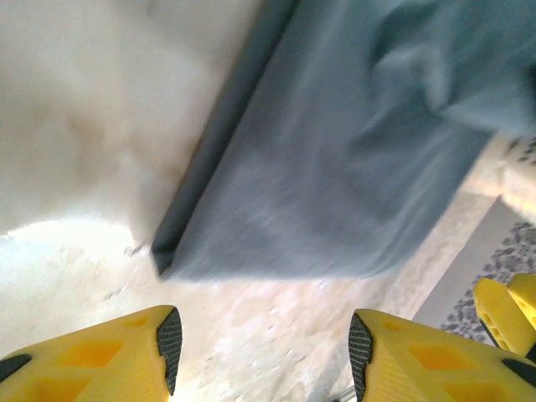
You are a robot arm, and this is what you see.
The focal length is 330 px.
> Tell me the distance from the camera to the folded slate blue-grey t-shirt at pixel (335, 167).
Estimated at 15.6 centimeters.
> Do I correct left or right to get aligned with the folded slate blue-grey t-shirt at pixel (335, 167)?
Hmm, right.
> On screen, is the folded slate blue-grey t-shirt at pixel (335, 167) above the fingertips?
Yes.
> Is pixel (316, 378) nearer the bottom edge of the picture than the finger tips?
Yes.
